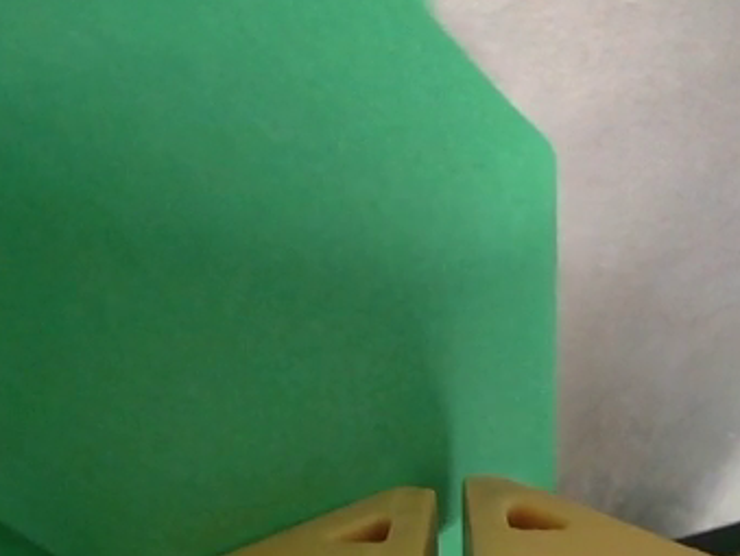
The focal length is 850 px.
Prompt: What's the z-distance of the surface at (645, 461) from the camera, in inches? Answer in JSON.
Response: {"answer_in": 5.9}

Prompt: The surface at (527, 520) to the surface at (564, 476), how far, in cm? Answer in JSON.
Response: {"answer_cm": 4.8}

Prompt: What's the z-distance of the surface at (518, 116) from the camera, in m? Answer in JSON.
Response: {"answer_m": 0.090}

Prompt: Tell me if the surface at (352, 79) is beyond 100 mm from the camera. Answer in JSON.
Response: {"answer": false}

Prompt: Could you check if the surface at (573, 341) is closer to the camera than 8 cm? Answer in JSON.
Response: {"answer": false}

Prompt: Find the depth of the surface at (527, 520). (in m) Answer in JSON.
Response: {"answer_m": 0.083}

